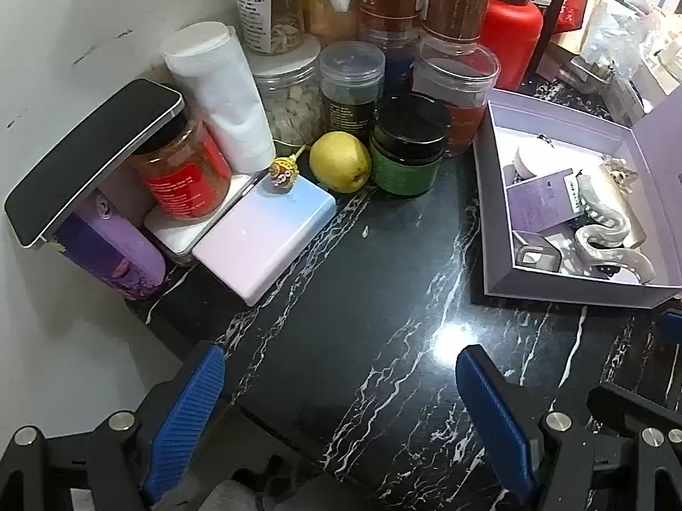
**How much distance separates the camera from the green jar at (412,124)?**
Approximately 0.291 m.

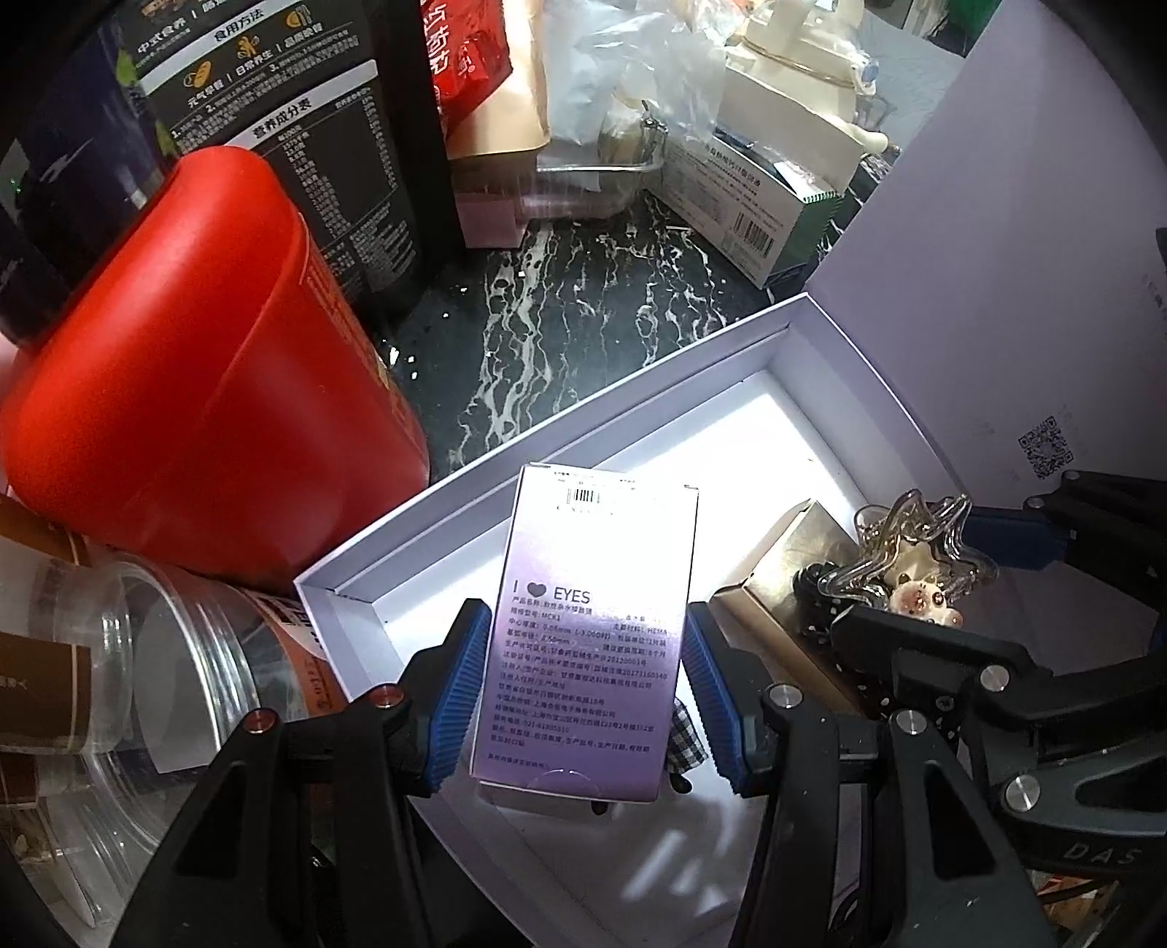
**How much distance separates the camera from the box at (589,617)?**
Approximately 0.110 m.

